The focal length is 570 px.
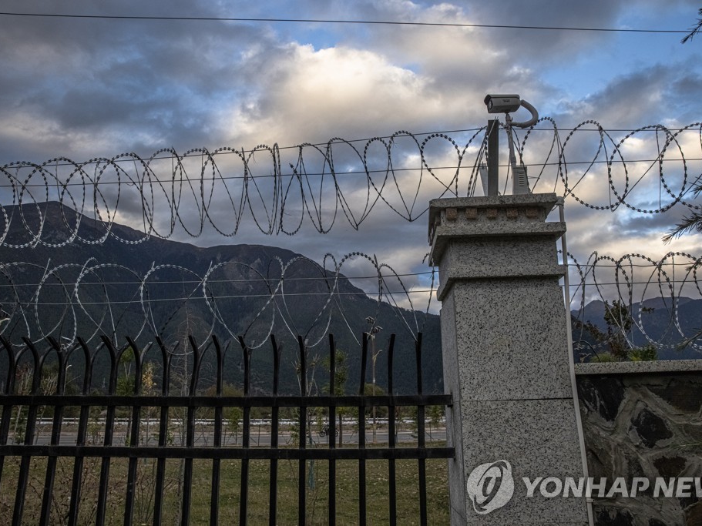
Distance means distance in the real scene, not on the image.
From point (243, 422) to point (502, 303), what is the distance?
5.71 ft

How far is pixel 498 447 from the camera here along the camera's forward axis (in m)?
3.29

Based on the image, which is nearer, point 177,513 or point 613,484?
point 613,484

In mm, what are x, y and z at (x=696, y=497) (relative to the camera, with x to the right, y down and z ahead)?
(2091, 1419, 3429)

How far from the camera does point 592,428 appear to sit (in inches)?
137

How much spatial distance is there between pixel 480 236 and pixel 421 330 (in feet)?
2.34

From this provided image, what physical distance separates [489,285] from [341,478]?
1023 centimetres

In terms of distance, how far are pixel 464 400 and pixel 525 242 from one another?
1.03 metres

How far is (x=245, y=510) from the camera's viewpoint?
3412 millimetres

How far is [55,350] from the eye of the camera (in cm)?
381

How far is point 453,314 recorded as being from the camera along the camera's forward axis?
3495mm

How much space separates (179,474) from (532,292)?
597 cm

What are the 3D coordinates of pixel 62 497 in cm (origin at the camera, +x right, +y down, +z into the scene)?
(-346, 281, 680)

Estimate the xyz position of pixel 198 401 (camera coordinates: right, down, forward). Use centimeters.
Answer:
(-97, 88, 360)

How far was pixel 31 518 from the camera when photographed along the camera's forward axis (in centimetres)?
766

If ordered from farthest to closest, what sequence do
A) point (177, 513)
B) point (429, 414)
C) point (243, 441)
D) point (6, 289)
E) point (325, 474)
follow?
point (6, 289), point (429, 414), point (325, 474), point (177, 513), point (243, 441)

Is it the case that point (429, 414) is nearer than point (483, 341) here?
No

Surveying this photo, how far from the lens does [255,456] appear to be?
3540 millimetres

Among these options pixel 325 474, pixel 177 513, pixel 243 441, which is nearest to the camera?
pixel 243 441

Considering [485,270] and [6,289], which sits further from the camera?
[6,289]

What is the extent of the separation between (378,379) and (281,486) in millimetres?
37320

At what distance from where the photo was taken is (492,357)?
339 cm

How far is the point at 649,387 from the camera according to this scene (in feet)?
11.6
